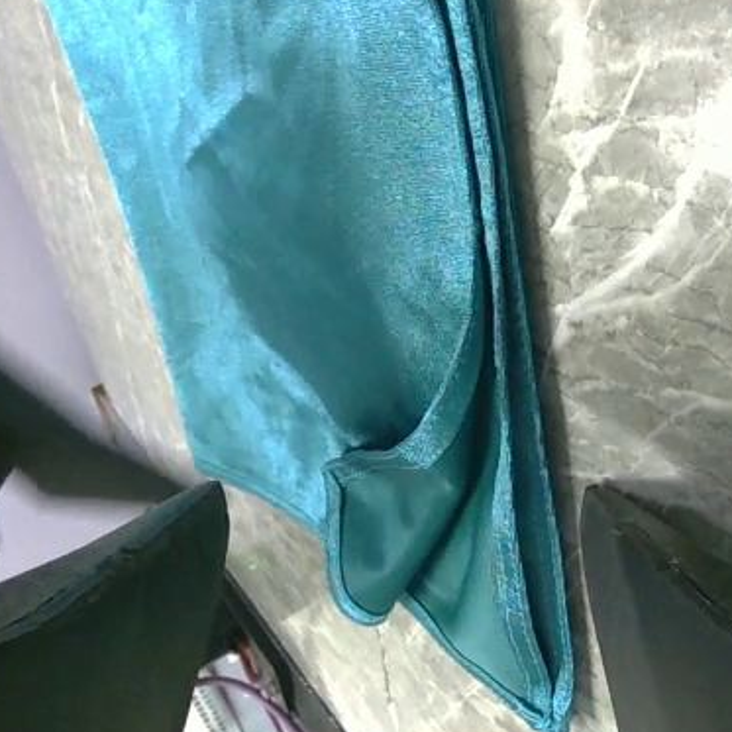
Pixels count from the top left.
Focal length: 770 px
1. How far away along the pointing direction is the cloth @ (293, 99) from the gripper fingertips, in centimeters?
Around 8 centimeters
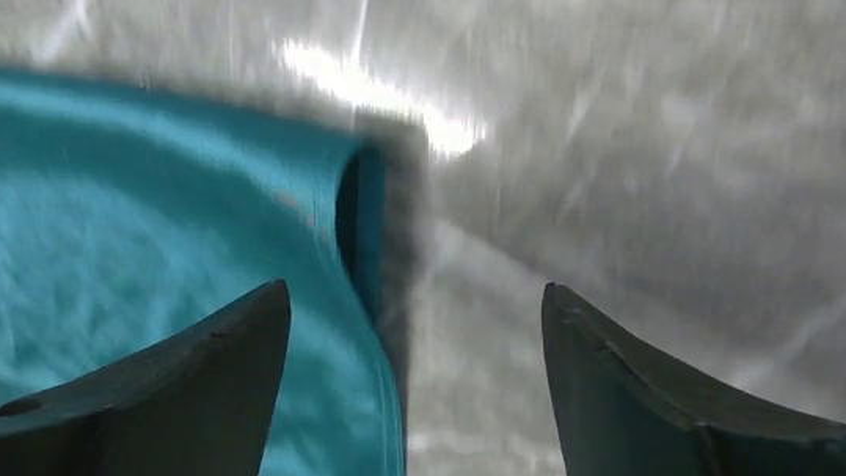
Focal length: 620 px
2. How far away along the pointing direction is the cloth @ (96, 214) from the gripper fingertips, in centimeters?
Around 8 centimeters
